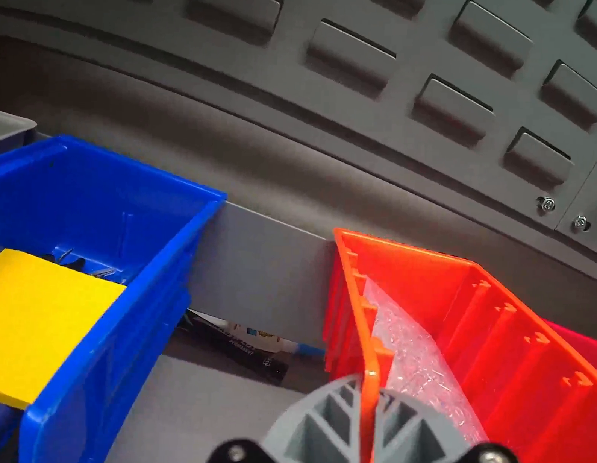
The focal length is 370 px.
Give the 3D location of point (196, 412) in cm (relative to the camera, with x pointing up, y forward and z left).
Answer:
(-13.4, 26.6, 8.0)

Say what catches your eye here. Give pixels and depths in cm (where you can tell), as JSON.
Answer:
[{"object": "light grey rail", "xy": [266, 243], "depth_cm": 23.4}, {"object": "blue bin", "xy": [109, 390]}]

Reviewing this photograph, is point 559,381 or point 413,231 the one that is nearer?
point 559,381

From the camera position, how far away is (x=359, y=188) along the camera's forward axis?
1.206ft

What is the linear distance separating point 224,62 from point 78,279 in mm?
147

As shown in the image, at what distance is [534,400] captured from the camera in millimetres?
137

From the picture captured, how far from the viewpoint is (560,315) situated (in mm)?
406

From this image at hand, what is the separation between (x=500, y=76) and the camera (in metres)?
0.219

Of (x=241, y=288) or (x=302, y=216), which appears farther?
(x=302, y=216)

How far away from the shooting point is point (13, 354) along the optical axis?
0.133m

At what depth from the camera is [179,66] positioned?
236mm

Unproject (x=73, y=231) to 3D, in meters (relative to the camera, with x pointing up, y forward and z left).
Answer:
(0.002, 0.233, 0.140)

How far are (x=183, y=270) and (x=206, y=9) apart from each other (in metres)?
0.152

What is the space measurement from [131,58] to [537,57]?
10.14 inches

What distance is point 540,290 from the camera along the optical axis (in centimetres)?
39.3

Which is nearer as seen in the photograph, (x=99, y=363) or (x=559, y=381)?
(x=99, y=363)

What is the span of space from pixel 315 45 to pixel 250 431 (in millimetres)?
268

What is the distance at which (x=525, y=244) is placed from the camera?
263mm
